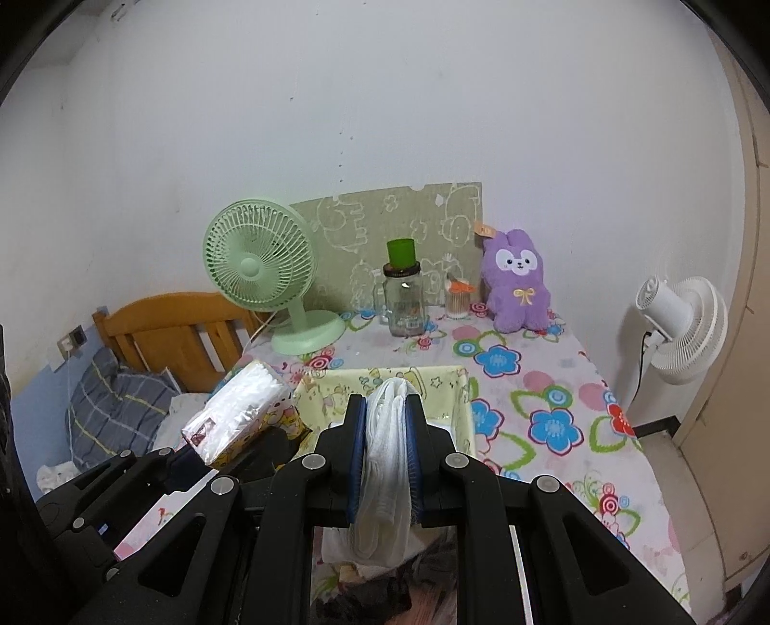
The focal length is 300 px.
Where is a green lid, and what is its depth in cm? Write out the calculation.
Pixel: (402, 256)
Edges: (400, 239), (404, 268)
Size in pixels = sqrt((404 - 400)^2 + (268 - 239)^2) = 29 px
Actual size: about 5.5 cm
Distance = focal length * actual size / size in pixels = 300 * 5.5 / 29 = 56.9 cm
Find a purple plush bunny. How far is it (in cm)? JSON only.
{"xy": [511, 265], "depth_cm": 53.9}
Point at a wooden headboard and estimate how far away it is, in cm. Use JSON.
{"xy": [156, 328], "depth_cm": 81.5}
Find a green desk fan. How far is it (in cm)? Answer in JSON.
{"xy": [258, 243], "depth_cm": 43.7}
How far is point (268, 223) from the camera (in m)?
0.428
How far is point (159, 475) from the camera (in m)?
0.091
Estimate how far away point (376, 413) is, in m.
0.112
